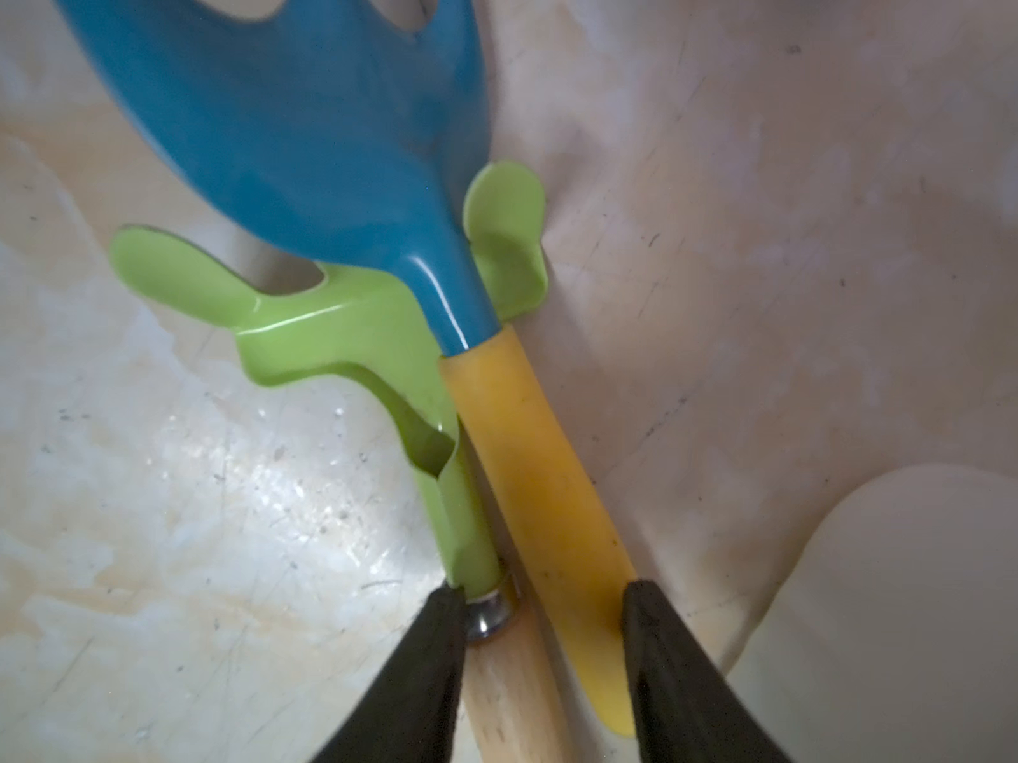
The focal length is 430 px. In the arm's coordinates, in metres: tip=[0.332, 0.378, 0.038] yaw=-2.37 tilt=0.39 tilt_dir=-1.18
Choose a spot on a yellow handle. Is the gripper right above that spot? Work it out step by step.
Yellow handle: at (562, 531)
Going straight down, the gripper lands at: (541, 619)
Offset right in the image ≈ 0.004 m
Offset up in the image ≈ 0.021 m
Image right, in the arm's axes = (cos(yaw), sin(yaw)) = (cos(-2.37), sin(-2.37)) = (-0.717, -0.697)
Image up, in the arm's axes = (-sin(yaw), cos(yaw)) = (0.697, -0.717)
Move = offset right · image right + offset up · image up = 0.004 · (-0.717, -0.697) + 0.021 · (0.697, -0.717) = (0.012, -0.018) m
New position = tip + move = (0.332, 0.378) + (0.012, -0.018) = (0.344, 0.360) m
Length of the move = √(0.012² + (-0.018)²) = 0.022 m
Lined up (within 0.02 m)? 0.022 ≥ 0.02, so no
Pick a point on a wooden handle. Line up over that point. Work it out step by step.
Wooden handle: at (516, 711)
Going straight down, the gripper lands at: (541, 619)
Offset right in the image ≈ -0.005 m
Offset up in the image ≈ -0.023 m
Image right, in the arm's axes = (cos(yaw), sin(yaw)) = (cos(-2.37), sin(-2.37)) = (-0.717, -0.697)
Image up, in the arm's axes = (-sin(yaw), cos(yaw)) = (0.697, -0.717)
Move = offset right · image right + offset up · image up = -0.005 · (-0.717, -0.697) + (-0.023) · (0.697, -0.717) = (-0.012, 0.020) m
New position = tip + move = (0.332, 0.378) + (-0.012, 0.020) = (0.320, 0.398) m
Length of the move = √((-0.012)² + 0.020²) = 0.023 m
Lined up to begin with (within 0.02 m)? 0.023 ≥ 0.02, so no
